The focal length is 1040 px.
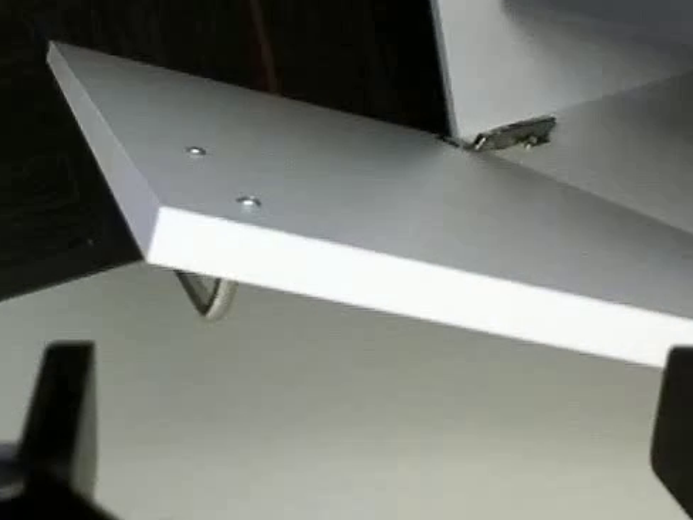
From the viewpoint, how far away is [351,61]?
129.6 cm

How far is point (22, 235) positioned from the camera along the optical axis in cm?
122.5

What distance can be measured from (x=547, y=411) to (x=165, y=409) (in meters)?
0.289

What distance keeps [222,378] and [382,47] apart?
592 mm

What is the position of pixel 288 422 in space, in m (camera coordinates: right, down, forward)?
(-0.043, 0.118, 0.757)

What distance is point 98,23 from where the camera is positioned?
1.177 metres

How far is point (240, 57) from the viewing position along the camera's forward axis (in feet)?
4.094

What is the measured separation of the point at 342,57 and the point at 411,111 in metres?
0.117

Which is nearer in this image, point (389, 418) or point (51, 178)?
point (389, 418)

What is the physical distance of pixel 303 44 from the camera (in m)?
1.269

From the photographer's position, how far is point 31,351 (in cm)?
98.5

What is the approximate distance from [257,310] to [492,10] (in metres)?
0.349

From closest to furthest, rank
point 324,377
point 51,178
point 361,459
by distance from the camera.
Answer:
point 361,459
point 324,377
point 51,178

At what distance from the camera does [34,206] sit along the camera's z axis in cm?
122.0

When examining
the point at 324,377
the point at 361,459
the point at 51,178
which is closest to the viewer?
the point at 361,459

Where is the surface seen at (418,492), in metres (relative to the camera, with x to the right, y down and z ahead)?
(0.042, 0.141, 0.645)

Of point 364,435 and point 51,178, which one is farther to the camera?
point 51,178

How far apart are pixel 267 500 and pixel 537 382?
21.7cm

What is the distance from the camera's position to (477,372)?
787 mm

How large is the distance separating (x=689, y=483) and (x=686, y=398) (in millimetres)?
12

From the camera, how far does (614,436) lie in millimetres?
678

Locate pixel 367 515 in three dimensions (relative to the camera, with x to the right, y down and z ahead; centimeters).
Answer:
(1.1, 15.2, 62.9)
